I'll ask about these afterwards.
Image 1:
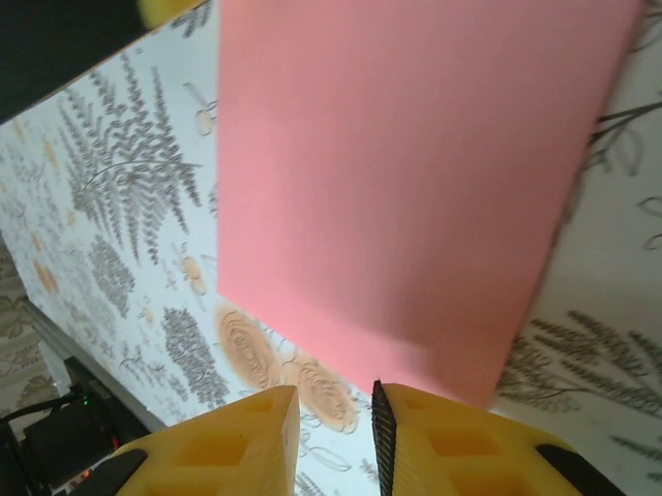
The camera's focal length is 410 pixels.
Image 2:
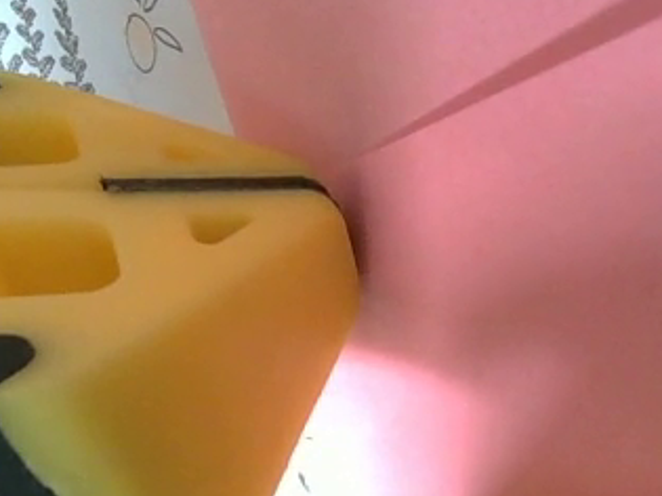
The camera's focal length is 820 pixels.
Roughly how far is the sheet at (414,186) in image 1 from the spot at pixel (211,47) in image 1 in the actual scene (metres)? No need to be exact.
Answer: 0.07 m
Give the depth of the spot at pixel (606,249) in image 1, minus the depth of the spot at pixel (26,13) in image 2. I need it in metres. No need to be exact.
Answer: -0.08 m
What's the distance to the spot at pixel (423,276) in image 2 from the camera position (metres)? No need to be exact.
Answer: 0.08 m
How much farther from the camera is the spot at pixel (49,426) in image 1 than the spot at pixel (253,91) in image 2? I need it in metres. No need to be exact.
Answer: 0.26 m
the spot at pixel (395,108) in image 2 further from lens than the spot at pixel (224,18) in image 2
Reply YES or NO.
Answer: NO
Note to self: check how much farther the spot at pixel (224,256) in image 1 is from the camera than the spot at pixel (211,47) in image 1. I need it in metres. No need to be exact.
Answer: 0.04 m
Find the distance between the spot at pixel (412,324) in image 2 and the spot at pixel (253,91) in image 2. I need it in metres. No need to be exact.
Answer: 0.03 m
